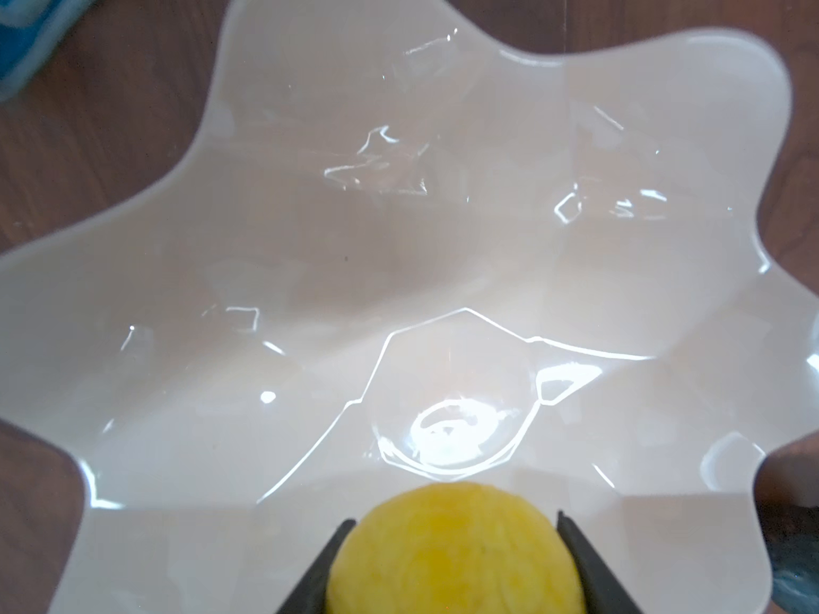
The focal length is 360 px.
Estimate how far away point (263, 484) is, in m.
0.17
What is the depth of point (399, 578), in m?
0.07
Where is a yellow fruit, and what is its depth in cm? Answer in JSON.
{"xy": [454, 562], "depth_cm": 6.7}
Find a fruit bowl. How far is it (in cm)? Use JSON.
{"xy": [441, 272], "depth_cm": 15.1}
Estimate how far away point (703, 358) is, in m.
0.17
